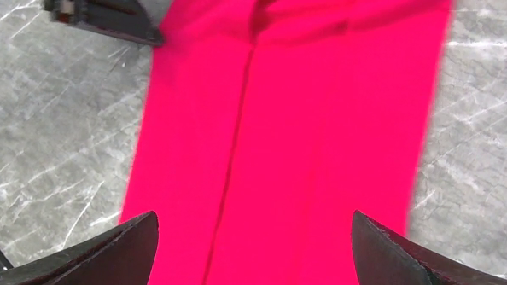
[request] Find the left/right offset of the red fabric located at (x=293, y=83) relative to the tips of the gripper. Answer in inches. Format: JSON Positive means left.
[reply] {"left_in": -1.2}
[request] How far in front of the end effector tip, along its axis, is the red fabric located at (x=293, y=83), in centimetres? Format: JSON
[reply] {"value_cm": 18.2}
